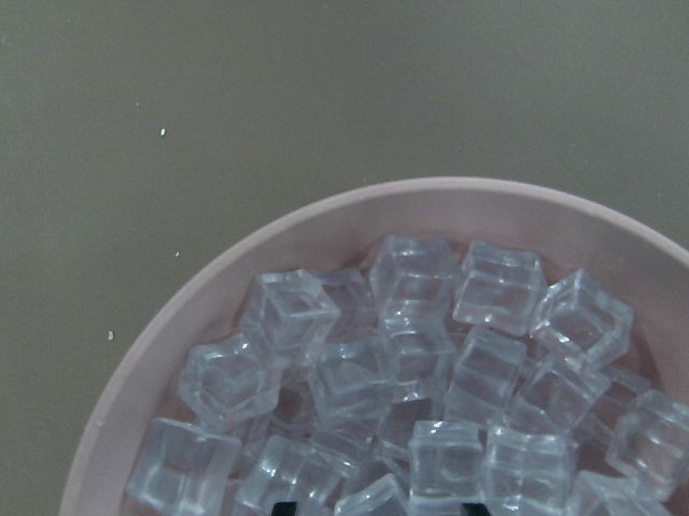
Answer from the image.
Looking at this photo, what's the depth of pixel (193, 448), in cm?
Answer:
14.6 cm
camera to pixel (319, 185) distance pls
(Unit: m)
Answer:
0.235 m
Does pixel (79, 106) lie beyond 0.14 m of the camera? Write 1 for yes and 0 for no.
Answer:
1
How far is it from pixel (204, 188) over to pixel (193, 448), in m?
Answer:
0.127 m
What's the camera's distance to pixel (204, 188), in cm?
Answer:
23.4 cm
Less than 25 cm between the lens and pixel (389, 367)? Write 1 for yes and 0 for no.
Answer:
1
